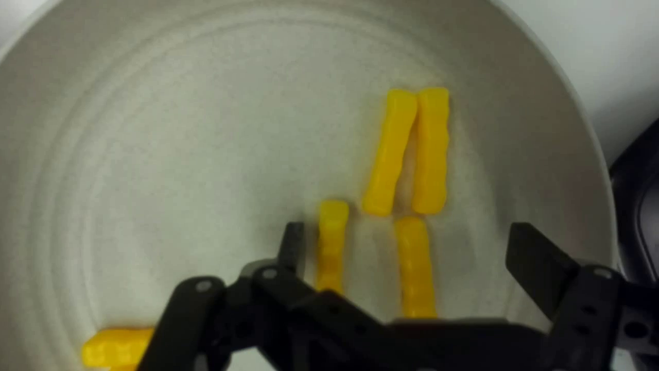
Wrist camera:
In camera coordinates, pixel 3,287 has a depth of 14.5cm.
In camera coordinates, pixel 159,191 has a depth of 15.6cm.
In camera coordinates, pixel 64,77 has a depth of 13.8cm.
